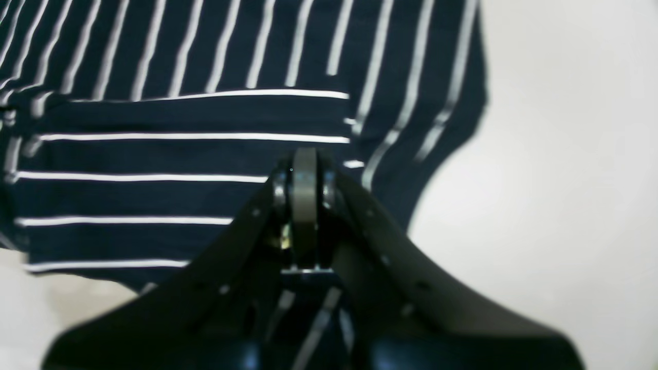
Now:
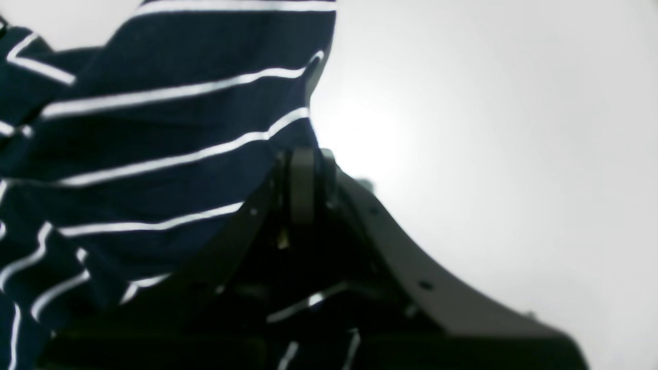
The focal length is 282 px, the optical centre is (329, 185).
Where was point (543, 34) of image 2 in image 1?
out of view
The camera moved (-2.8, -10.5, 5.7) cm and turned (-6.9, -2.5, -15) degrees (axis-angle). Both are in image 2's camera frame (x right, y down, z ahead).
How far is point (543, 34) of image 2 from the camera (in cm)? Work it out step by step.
Same point in image 1: out of view, so can't triangulate
Depth: about 11.5 cm
